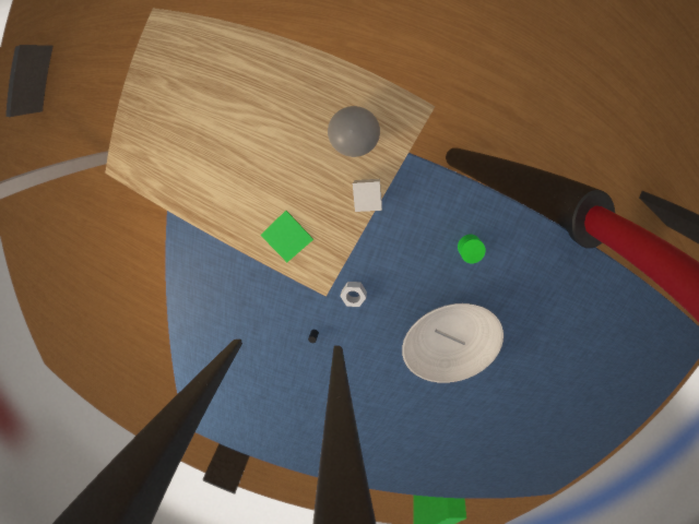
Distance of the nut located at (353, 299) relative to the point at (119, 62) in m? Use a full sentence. Measured point to point, the point at (119, 62) and the nut located at (353, 299) are 1.975 m apart.
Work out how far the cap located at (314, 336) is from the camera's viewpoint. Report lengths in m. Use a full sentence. Along the camera's viewing axis, the cap located at (314, 336) is 0.454 m out.
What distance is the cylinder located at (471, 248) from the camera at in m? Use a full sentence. Measured from the camera, the cylinder located at (471, 248) is 0.361 m away.
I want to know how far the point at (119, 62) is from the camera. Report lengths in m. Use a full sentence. In camera coordinates, the point at (119, 62) has a depth of 1.078 m.
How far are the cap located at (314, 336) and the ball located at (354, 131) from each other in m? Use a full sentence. The estimated distance from the ball located at (354, 131) to the cap located at (314, 336) is 0.312 m.
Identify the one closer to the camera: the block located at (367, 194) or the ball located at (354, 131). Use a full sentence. Out of the block located at (367, 194) and the ball located at (354, 131), closest to the camera is the ball.
